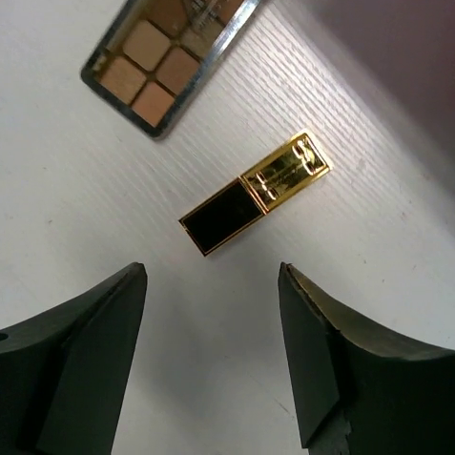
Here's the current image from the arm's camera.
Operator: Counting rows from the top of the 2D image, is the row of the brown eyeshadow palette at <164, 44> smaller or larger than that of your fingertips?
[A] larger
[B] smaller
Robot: B
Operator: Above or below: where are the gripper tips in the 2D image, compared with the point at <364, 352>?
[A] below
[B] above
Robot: B
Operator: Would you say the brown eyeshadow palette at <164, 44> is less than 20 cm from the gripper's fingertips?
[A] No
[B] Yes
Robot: B
